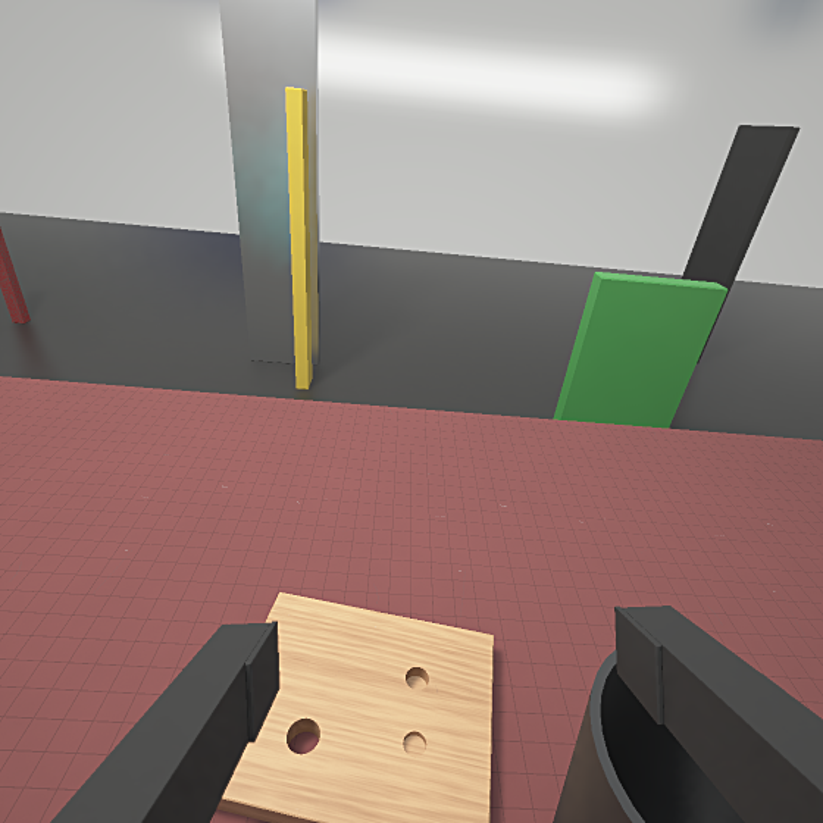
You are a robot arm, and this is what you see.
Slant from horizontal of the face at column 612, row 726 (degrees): 84
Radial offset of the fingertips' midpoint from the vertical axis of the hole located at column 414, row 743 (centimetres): 3.1
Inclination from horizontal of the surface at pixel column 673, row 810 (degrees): 84
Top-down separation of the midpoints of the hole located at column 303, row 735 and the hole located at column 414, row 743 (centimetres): 5.1
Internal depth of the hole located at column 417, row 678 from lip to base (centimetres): 0.8
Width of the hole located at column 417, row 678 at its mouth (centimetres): 1.2
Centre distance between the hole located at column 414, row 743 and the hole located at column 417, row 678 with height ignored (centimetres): 3.1
